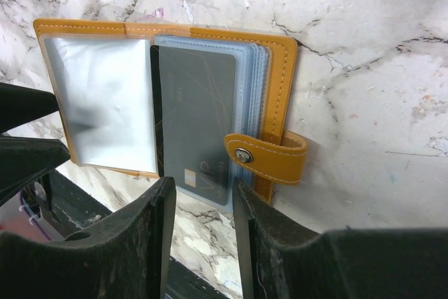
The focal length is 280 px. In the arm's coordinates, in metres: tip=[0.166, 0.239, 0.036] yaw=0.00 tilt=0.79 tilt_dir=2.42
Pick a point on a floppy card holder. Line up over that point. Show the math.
Floppy card holder: pixel (269, 154)
Where the gripper would land: (214, 175)
Gap right in the image ~ 0.034 m
Gap up in the image ~ 0.023 m
Image right, in the arm's axes = (cos(yaw), sin(yaw)) = (cos(0.00), sin(0.00)) = (1.000, 0.000)
Image up, in the arm's axes = (-sin(yaw), cos(yaw)) = (0.000, 1.000)
Move = gap right * image right + gap up * image up = 0.034 * (1.000, 0.000) + 0.023 * (0.000, 1.000) = (0.034, 0.023) m
New position = tip + move = (0.166, 0.239) + (0.034, 0.023) = (0.200, 0.262) m
Distance to move = sqrt(0.034**2 + 0.023**2) = 0.041 m
Lined up to begin with (within 0.02 m)? 0.041 >= 0.02, so no
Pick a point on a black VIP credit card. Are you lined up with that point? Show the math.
Black VIP credit card: pixel (196, 72)
Where the gripper would land: (214, 175)
Gap right in the image ~ -0.008 m
Gap up in the image ~ 0.057 m
Image right, in the arm's axes = (cos(yaw), sin(yaw)) = (cos(0.00), sin(0.00)) = (1.000, 0.000)
Image up, in the arm's axes = (-sin(yaw), cos(yaw)) = (0.000, 1.000)
Move = gap right * image right + gap up * image up = -0.008 * (1.000, 0.000) + 0.057 * (0.000, 1.000) = (-0.008, 0.057) m
New position = tip + move = (0.166, 0.239) + (-0.008, 0.057) = (0.158, 0.296) m
Distance to move = sqrt((-0.008)**2 + 0.057**2) = 0.058 m
Lined up (within 0.02 m)? 0.058 >= 0.02, so no
